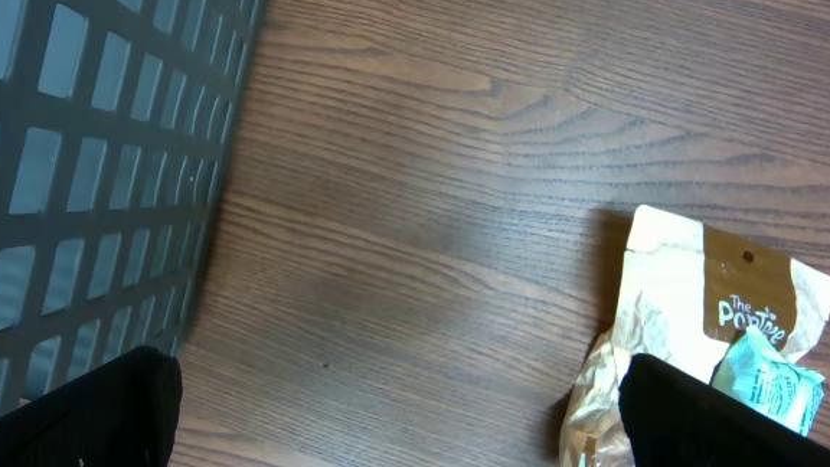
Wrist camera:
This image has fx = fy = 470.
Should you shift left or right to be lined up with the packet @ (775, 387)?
right
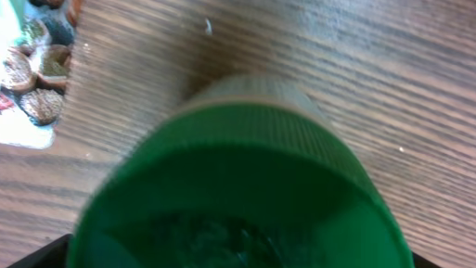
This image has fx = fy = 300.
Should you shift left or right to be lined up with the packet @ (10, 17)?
left
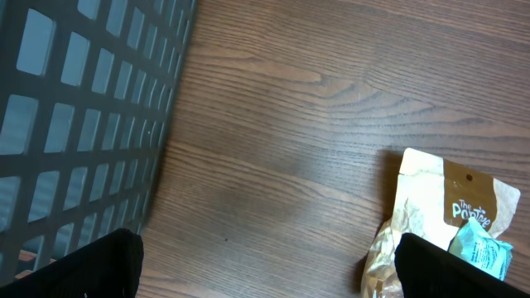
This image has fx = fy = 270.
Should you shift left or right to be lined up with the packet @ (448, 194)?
right
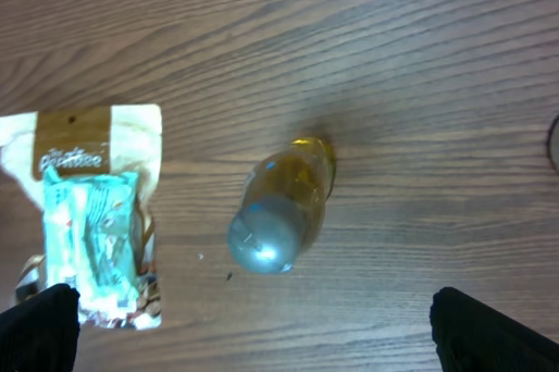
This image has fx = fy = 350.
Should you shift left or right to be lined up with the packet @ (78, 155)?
left
